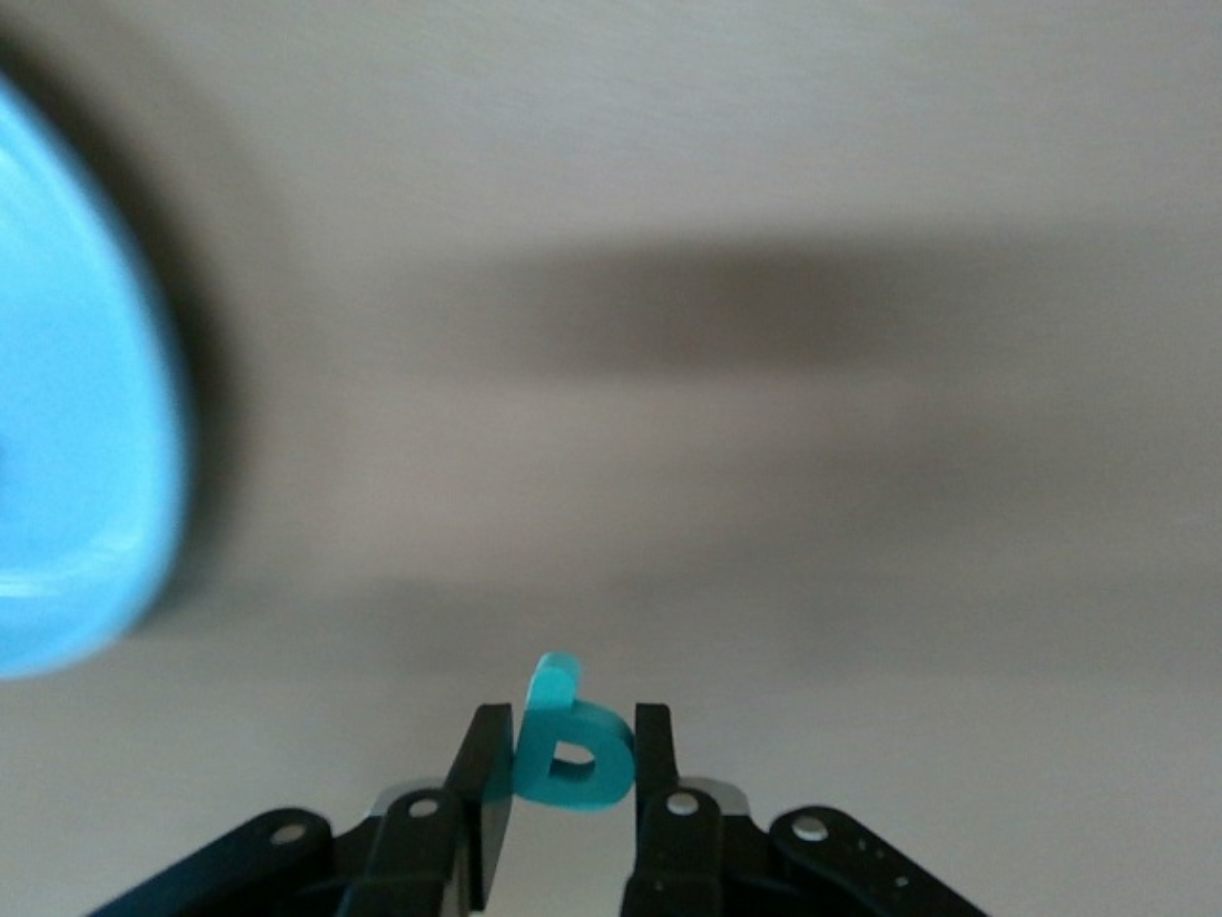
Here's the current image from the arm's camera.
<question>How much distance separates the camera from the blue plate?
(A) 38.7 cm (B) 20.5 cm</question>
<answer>(B) 20.5 cm</answer>
